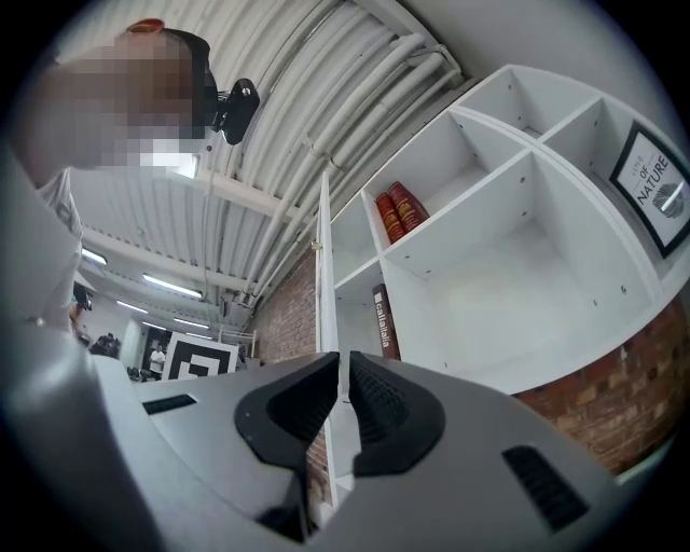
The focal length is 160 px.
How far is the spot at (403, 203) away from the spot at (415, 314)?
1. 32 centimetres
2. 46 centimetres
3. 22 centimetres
1.
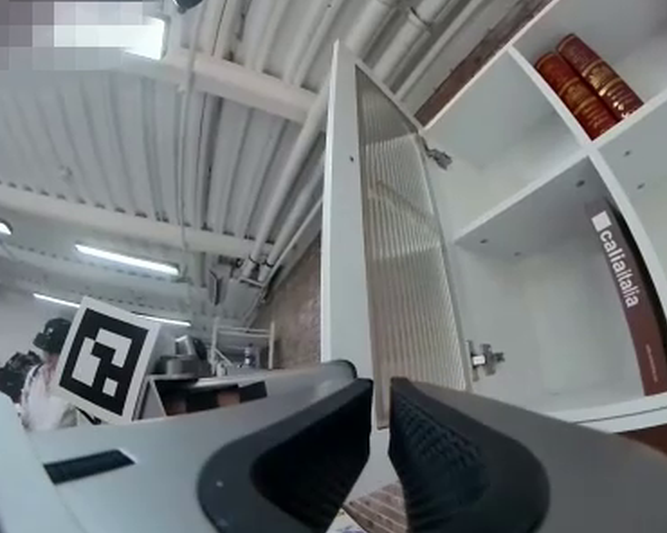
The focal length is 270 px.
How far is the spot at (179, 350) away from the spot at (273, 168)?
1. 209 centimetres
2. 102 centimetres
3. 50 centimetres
1.
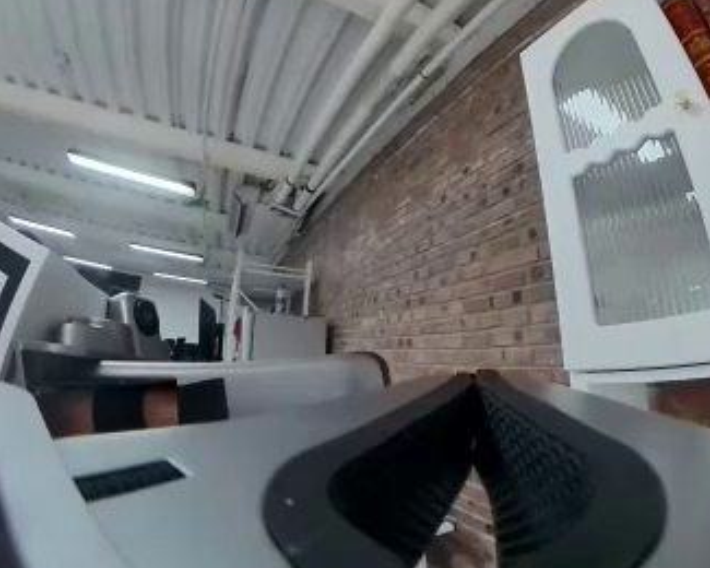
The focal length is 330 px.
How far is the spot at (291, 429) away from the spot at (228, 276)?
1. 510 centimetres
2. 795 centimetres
1.
